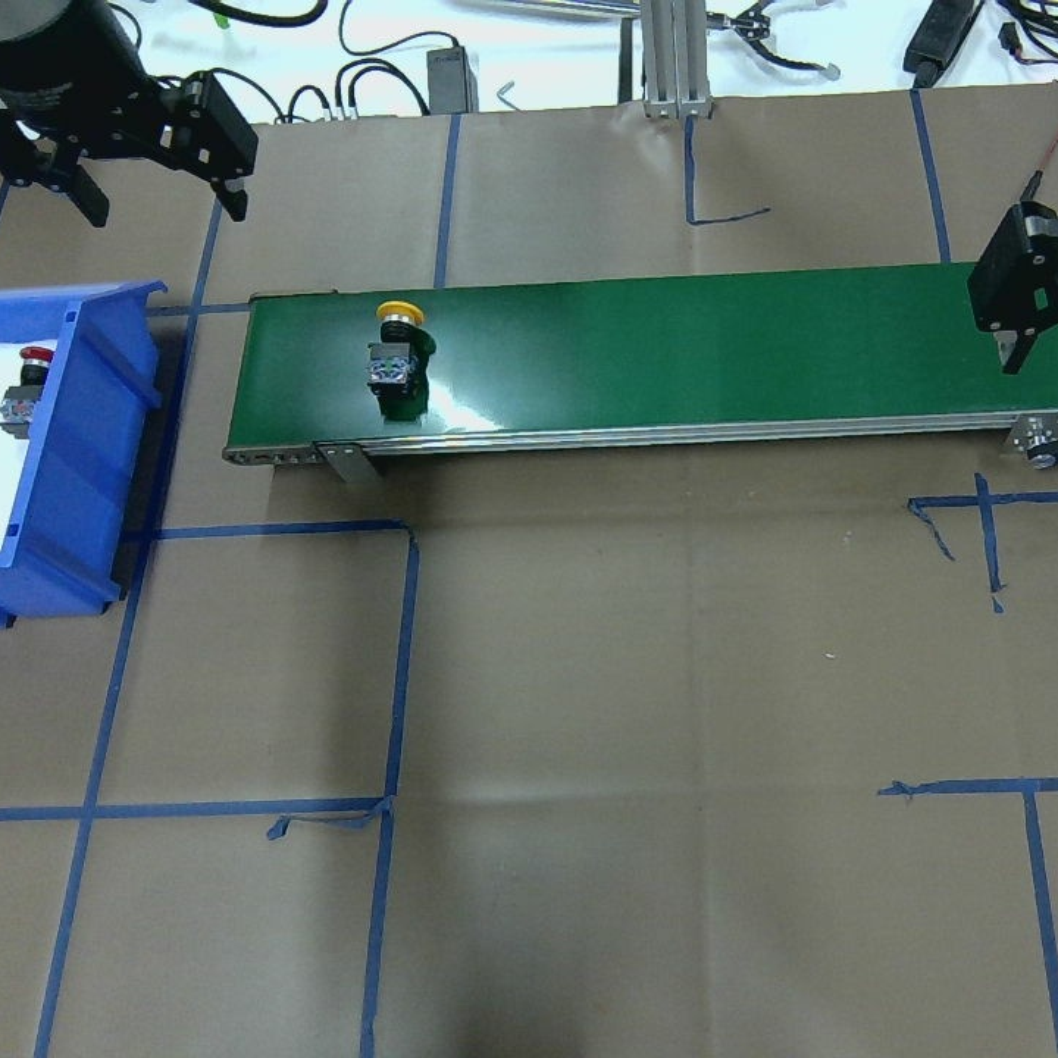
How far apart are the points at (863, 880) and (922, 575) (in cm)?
25.2
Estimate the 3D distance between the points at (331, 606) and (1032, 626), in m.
0.581
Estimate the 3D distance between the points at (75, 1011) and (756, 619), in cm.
58.1
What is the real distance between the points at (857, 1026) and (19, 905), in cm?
62.8
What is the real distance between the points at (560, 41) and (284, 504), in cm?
68.3
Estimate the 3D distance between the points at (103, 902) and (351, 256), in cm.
61.8
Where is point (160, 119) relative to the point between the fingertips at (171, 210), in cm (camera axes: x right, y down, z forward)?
3.6, -2.5, -8.6
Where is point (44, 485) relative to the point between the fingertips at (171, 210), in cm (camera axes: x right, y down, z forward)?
-15.3, 17.5, 11.4
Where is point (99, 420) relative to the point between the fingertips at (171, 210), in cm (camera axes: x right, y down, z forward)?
-15.6, 11.7, 19.5
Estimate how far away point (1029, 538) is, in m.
0.860
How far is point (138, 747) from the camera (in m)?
0.829
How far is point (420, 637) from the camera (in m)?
0.851
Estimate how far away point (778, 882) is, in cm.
75.3
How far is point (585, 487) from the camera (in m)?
0.904
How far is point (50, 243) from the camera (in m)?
1.050
